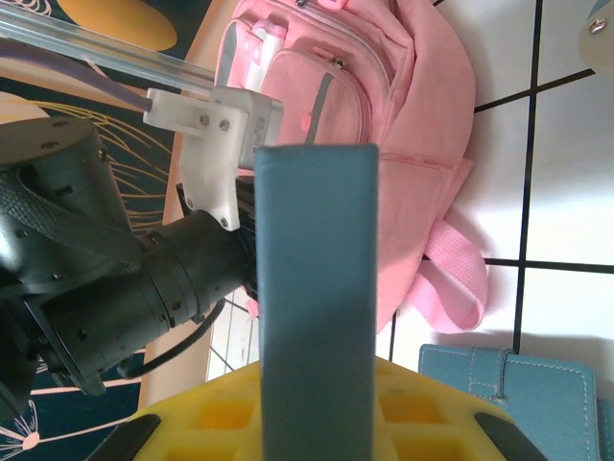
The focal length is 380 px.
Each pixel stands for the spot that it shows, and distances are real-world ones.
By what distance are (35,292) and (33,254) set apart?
23 millimetres

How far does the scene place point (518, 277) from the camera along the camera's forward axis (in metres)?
0.212

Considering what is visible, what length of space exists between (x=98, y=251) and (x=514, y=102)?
0.791 ft

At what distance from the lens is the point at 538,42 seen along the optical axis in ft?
0.715

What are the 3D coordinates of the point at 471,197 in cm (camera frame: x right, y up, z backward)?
(10.8, 2.4, -24.6)

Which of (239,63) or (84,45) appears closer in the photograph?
(239,63)

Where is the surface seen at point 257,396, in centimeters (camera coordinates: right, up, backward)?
(-0.9, -2.9, -6.8)

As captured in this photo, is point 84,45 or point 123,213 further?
point 84,45

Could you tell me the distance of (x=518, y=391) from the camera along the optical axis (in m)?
0.189

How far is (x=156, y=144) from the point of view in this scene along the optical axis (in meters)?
0.745

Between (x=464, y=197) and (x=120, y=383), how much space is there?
717mm

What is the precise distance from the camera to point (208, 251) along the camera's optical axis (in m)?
0.220

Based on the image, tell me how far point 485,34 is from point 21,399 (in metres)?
0.336

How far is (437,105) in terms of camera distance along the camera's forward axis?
232mm

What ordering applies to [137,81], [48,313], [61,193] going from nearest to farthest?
1. [61,193]
2. [48,313]
3. [137,81]

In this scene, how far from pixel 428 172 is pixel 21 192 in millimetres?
202

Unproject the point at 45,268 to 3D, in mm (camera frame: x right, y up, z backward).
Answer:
(-109, -14, -157)

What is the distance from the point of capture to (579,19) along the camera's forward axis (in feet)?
0.655

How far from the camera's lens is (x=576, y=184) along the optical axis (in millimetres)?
191

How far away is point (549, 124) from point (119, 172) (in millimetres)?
704

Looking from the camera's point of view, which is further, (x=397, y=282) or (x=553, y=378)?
(x=397, y=282)

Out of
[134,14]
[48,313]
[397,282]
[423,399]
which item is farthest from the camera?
[134,14]

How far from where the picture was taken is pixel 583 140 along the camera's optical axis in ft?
0.625
